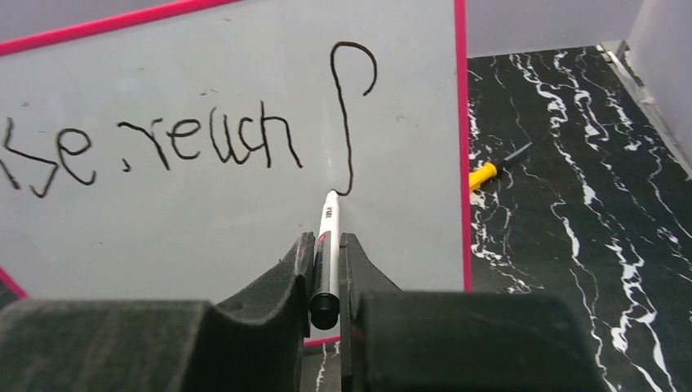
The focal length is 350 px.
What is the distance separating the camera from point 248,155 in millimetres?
229

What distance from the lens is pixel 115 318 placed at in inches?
1.30

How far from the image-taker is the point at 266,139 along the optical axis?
225mm

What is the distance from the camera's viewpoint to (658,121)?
480 millimetres

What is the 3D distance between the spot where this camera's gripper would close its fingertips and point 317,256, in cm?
2.6

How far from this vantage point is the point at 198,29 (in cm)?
19.1

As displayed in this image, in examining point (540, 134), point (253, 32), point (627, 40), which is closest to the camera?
point (253, 32)

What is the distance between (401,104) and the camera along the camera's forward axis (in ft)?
0.728

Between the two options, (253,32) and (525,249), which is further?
(525,249)

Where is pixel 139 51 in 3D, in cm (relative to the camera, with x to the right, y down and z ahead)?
(-11.4, -8.2, 19.3)

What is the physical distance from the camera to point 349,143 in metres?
0.231

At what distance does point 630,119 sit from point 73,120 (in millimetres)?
581

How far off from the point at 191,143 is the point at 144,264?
10.7 centimetres

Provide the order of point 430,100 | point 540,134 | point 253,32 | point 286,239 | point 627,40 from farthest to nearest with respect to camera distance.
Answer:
point 627,40 → point 540,134 → point 286,239 → point 430,100 → point 253,32

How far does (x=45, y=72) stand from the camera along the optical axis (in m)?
0.192

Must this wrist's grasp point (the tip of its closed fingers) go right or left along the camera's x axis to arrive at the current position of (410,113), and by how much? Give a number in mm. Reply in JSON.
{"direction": "right", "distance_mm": 48}

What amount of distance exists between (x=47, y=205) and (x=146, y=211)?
2.41 inches

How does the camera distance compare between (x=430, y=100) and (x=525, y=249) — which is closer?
(x=430, y=100)

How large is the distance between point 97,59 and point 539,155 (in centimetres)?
44.4

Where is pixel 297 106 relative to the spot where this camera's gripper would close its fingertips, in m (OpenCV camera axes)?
(-0.022, -0.075, 0.067)

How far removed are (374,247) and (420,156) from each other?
0.265ft

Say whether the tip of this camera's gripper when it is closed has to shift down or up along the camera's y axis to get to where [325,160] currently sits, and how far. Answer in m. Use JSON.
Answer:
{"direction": "up", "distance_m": 0.044}

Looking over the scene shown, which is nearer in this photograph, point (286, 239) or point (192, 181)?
point (192, 181)

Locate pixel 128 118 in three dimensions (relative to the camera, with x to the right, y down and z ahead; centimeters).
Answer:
(-13.0, -4.9, 20.9)

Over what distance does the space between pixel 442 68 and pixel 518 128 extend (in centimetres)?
30.5

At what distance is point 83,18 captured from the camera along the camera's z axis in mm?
606

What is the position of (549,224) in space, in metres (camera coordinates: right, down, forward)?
(0.215, 0.027, 0.371)
